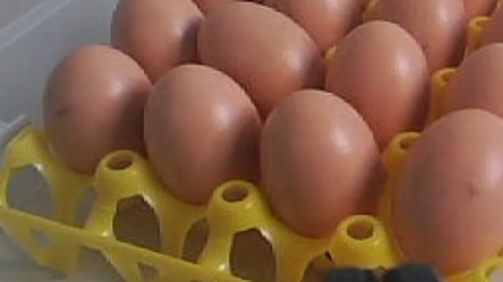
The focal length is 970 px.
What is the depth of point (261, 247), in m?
0.349
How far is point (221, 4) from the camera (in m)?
0.431
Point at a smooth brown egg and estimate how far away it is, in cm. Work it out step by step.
Position in the image: (204, 125)
Opposite edges: (173, 70), (223, 179)
Apparent size = √((223 - 173)² + (179 - 70)²) = 120 px
Real size ≈ 4.4 cm
Distance = focal length × real size / apparent size = 970 × 4.4 / 120 = 35.6 cm
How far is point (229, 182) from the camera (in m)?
0.342
